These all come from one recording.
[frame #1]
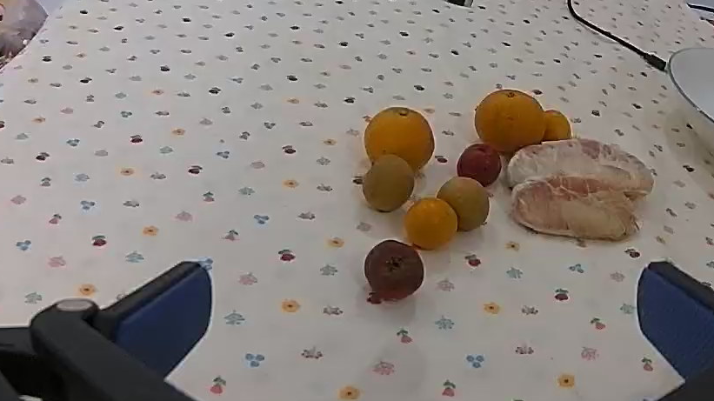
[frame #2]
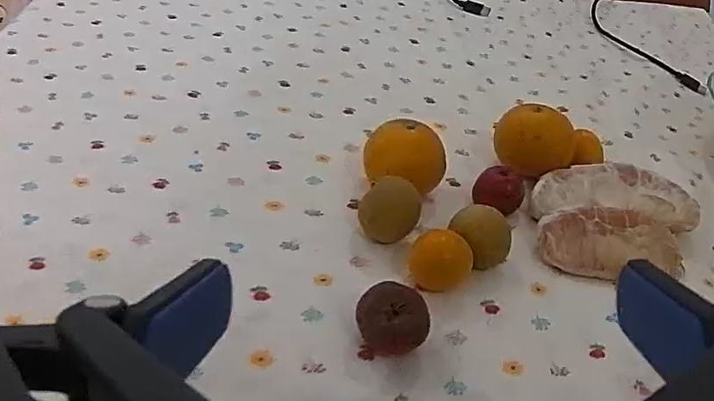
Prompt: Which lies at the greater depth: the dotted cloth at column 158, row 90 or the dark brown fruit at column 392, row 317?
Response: The dotted cloth

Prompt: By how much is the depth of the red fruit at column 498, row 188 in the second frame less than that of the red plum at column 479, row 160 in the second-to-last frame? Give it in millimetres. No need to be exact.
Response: 61mm

